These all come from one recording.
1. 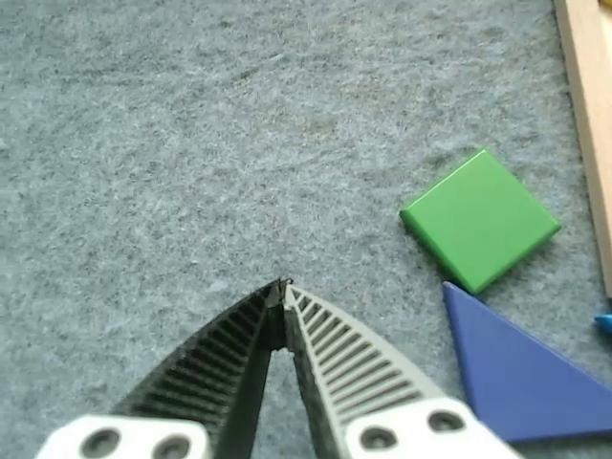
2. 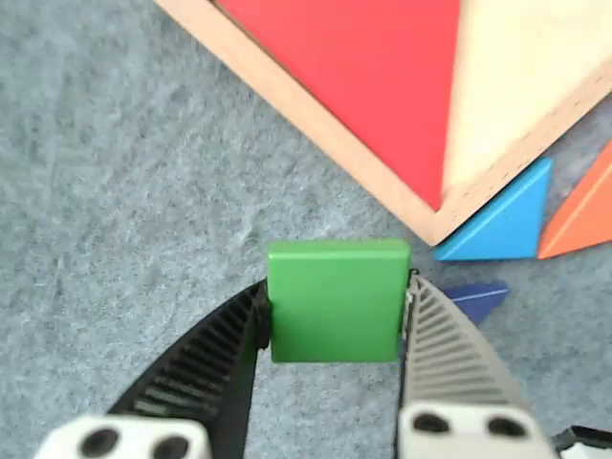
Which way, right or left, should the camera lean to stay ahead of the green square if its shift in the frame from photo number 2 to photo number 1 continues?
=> right
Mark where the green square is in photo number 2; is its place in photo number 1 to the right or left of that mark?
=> right
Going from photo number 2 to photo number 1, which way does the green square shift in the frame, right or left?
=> right
